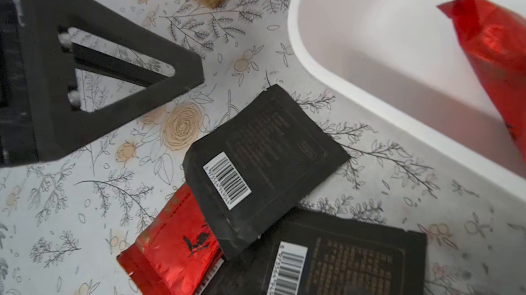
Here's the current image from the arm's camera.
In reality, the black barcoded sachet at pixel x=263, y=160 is 8.7 cm wide.
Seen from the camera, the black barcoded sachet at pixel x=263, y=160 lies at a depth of 19.0 cm.
